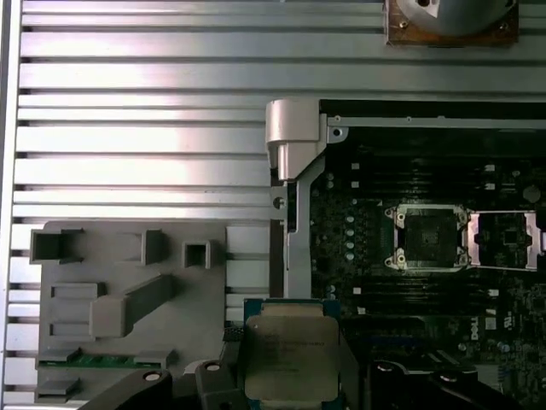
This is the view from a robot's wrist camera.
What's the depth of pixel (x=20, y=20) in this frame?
422 mm
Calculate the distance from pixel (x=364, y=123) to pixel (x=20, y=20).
460 mm
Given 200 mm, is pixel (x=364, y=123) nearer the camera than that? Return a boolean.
False
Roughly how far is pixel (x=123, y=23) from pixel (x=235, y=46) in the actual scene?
144 mm
